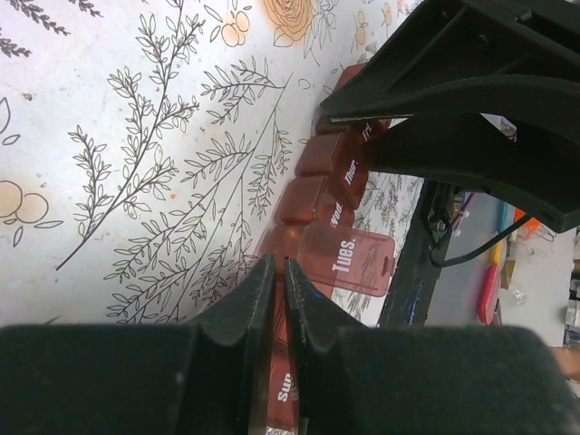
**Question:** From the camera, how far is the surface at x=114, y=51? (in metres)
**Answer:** 0.113 m

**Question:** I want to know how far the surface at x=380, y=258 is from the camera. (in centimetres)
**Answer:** 15.2 cm

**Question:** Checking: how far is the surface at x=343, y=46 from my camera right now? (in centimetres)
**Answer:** 21.7 cm

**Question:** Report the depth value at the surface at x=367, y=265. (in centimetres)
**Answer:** 15.3 cm

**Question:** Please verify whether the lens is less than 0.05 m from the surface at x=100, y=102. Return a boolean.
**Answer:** false

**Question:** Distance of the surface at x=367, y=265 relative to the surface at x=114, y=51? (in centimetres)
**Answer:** 12.3 cm

